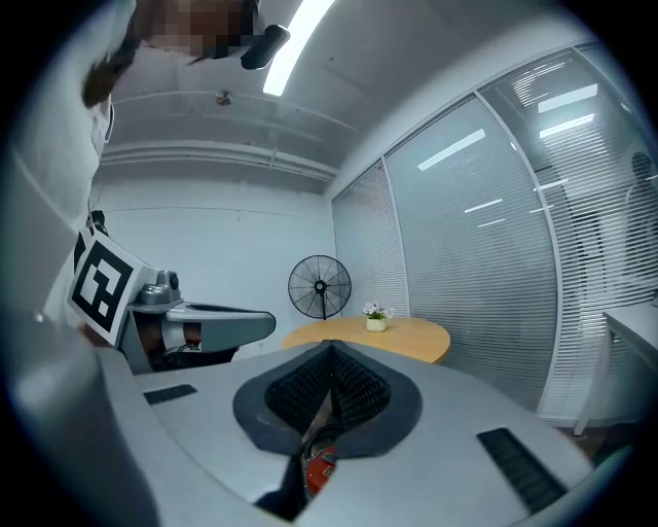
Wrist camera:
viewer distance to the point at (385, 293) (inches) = 58
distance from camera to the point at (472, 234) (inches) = 32
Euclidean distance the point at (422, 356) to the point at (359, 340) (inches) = 14
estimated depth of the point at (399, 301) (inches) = 52
